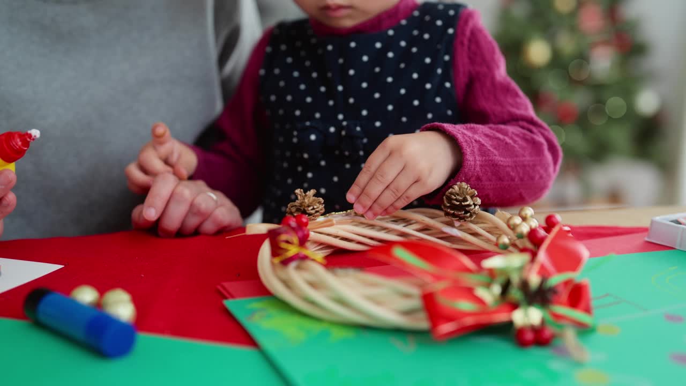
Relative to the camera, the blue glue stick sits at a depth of 0.537 m.
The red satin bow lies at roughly 0.544 m from the camera.
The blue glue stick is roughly 0.025 m across.
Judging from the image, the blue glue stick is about 0.083 m long.
